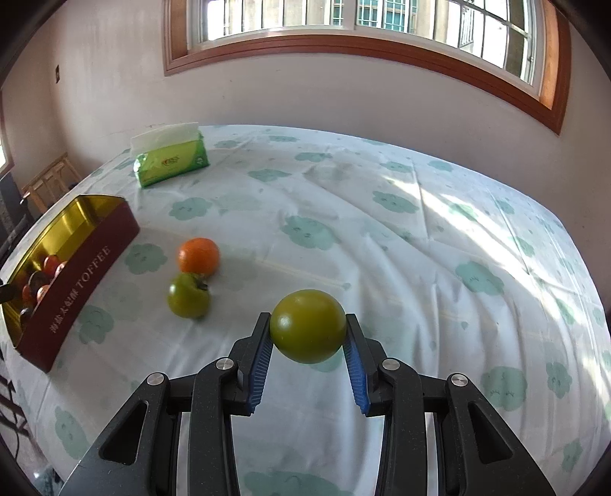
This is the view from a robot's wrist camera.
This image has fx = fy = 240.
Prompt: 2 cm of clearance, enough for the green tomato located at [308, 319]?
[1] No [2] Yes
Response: [1] No

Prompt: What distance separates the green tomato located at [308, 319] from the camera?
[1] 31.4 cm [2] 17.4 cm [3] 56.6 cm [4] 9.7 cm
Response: [4] 9.7 cm

